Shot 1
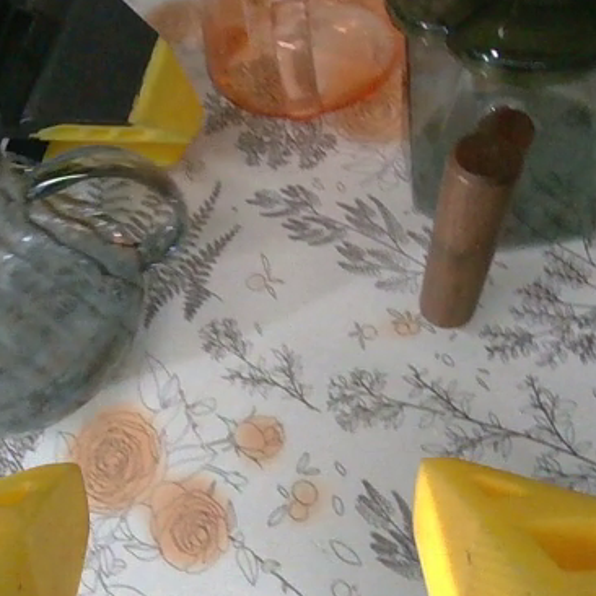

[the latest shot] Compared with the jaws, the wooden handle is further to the right in the image.
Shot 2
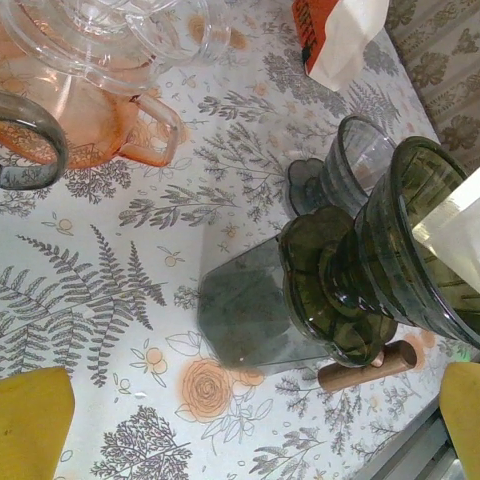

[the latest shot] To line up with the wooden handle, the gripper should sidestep right.
